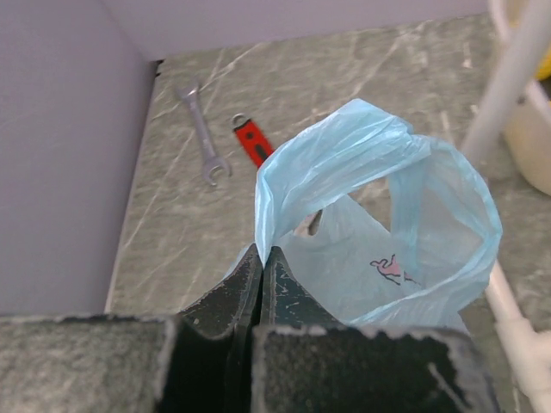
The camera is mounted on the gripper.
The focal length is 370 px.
Distance from camera to the spot at column 108, row 99: does it exceed 100 centimeters?
=> no
distance camera the spot at column 59, row 306
=> Depth: 49.0 centimeters.
Which is the far one, the spot at column 526, row 143 or the spot at column 178, row 251?
=> The more distant is the spot at column 178, row 251.
